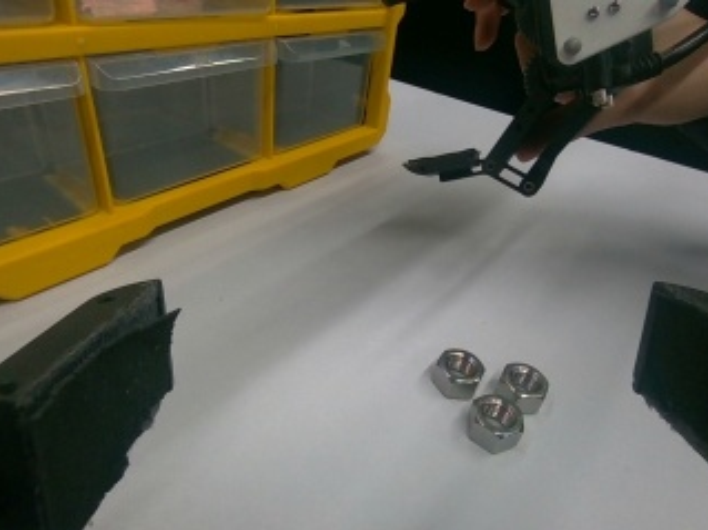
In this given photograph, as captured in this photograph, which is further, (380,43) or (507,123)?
(507,123)

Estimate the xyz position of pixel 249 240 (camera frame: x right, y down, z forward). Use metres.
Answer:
(-0.066, -0.016, 0.308)

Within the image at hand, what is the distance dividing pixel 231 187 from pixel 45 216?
0.11m

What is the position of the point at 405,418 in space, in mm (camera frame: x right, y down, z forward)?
(23, 67, 211)

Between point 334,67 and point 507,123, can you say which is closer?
point 334,67

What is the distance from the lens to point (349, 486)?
182 mm

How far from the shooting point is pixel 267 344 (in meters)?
0.24

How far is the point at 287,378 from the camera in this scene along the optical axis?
0.22 m

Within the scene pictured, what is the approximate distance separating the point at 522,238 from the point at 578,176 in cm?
15.6

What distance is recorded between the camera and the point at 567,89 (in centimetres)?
21.9

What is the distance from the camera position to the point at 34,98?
0.21 meters

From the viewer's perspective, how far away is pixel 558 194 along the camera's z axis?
424 mm

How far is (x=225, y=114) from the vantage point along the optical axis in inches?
12.12

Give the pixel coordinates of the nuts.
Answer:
(496,433)

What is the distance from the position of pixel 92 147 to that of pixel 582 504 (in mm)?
280

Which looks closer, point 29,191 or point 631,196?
point 29,191

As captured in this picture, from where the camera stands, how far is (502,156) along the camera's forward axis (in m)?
0.25

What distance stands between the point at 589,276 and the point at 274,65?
0.25 m
